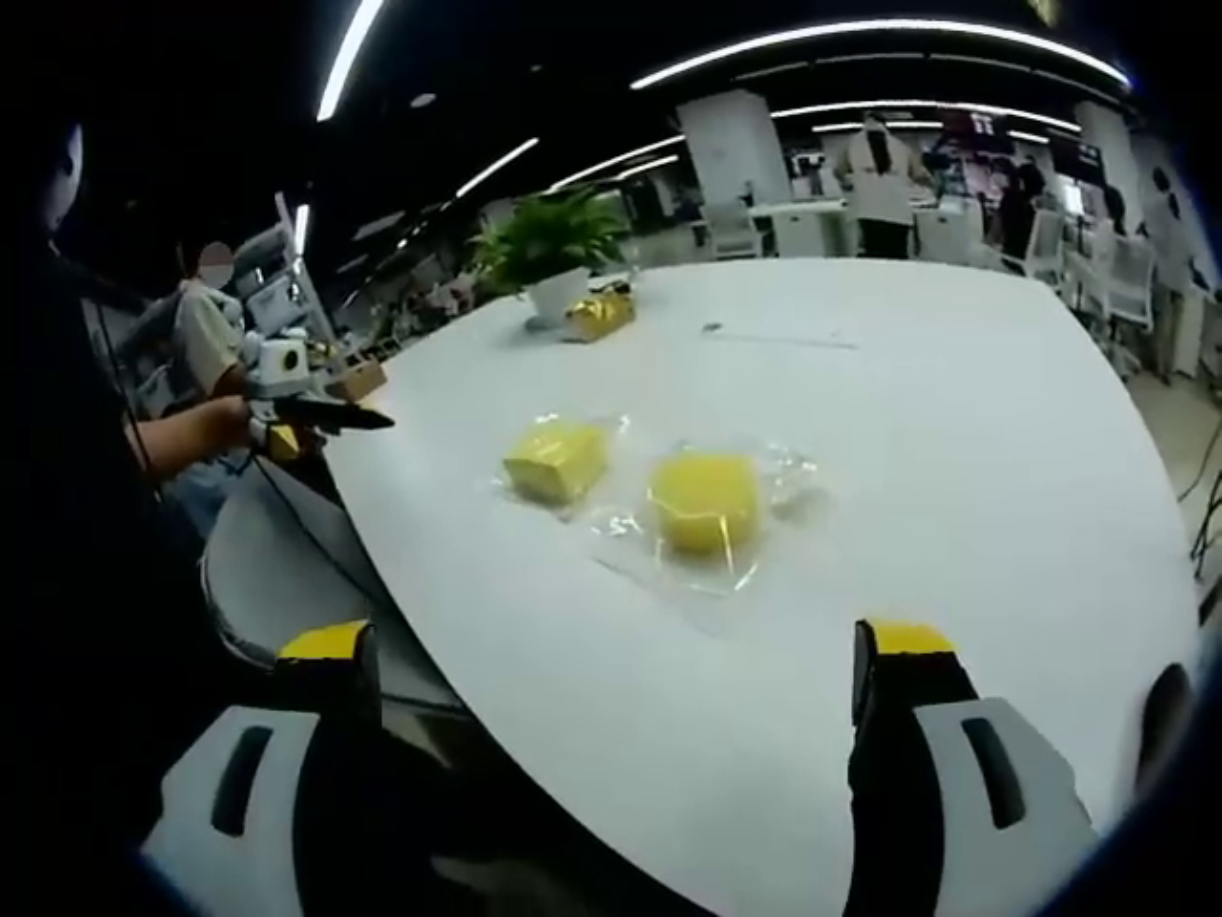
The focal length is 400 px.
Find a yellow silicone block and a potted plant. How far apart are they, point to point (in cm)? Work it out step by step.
Yellow silicone block: pixel (701, 491), depth ~ 27.0 cm
Potted plant: pixel (541, 256), depth ~ 81.8 cm
Difference in the image plane ~ 51.4 cm
Depth difference = 81.8 - 27.0 = 54.8 cm
Total distance = sqrt(difference in the image plane**2 + depth difference**2) = sqrt(51.4**2 + 54.8**2) = 75.1 cm
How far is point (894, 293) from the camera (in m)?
0.57
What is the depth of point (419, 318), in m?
4.35
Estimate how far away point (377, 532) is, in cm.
43.3
